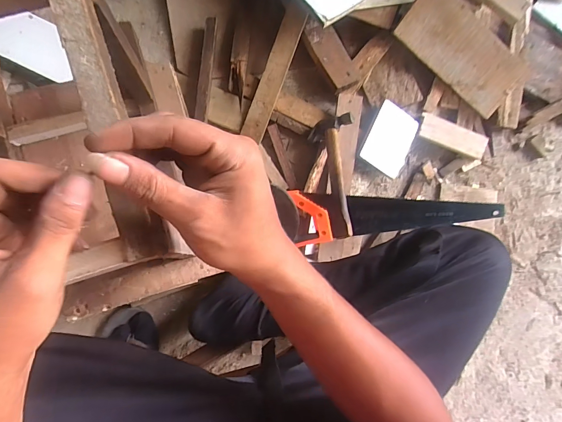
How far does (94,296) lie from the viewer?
46.5 centimetres

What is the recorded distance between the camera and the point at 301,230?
27.71 inches

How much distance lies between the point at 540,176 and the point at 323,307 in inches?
32.36

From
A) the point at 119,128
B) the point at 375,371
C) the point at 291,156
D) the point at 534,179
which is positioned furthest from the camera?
the point at 534,179

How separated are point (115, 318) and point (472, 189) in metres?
0.809

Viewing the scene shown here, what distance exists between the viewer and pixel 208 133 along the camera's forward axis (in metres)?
0.197

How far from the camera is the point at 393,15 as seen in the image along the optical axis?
716 mm

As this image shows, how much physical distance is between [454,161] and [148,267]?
2.265 ft

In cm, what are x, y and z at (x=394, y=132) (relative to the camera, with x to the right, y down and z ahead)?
(24.1, -16.8, 73.9)

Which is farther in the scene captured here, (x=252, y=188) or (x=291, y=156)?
(x=291, y=156)

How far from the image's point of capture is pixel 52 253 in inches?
6.95

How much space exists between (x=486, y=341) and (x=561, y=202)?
1.227 ft

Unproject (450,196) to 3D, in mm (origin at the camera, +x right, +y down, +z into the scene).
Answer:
(386, -33, 790)

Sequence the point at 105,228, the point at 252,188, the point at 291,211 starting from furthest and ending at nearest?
the point at 291,211
the point at 105,228
the point at 252,188

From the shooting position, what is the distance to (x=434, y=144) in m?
0.789

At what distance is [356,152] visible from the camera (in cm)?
71.2

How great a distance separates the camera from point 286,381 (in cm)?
40.9

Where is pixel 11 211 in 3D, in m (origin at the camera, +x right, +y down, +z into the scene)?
(-0.159, 0.000, 0.202)

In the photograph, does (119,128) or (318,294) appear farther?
(318,294)

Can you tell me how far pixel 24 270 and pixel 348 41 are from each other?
743mm

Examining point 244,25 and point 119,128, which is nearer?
point 119,128

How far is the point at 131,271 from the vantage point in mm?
470

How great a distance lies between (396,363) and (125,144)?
0.269m
